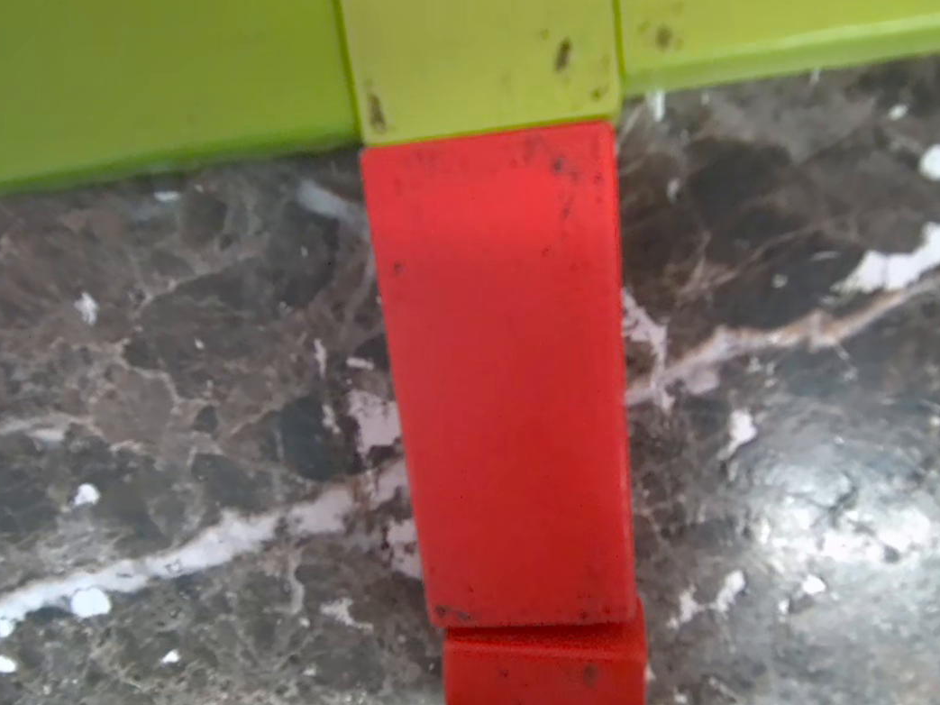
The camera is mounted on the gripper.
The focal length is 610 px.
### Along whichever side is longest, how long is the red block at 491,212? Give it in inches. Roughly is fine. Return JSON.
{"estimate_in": 2}

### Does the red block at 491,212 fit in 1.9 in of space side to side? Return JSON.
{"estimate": true}

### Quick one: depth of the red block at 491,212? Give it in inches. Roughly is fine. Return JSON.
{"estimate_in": 3}

